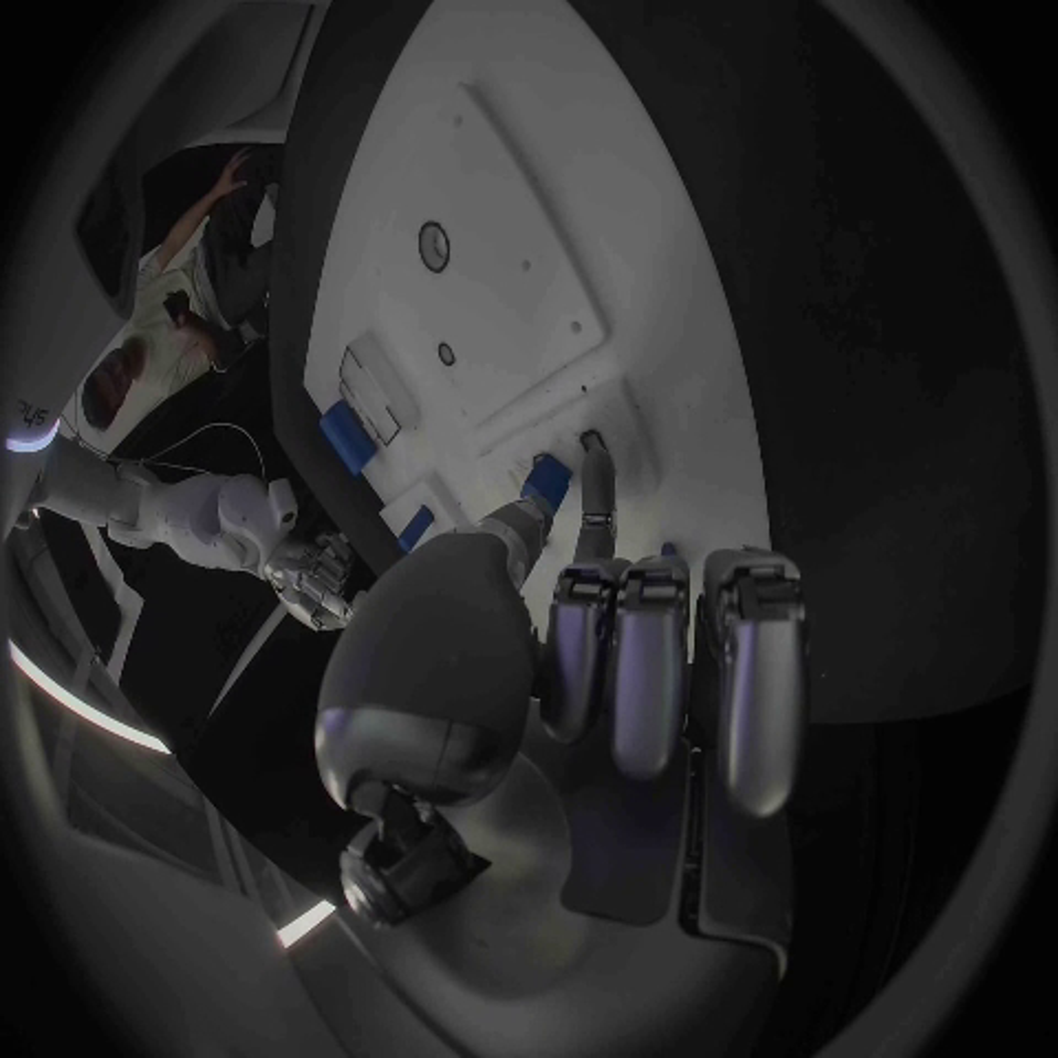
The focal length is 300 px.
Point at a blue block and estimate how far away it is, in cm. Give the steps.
Location: (340, 424)
Edge pixels: (330, 410), (365, 461)
Apparent size = sqrt((365 - 330)**2 + (461 - 410)**2) = 62 px
Actual size ~ 5.5 cm
Depth = focal length * actual size / apparent size = 300 * 5.5 / 62 = 26.6 cm
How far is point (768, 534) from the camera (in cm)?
13.4
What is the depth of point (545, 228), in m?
0.098
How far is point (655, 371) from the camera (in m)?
0.121
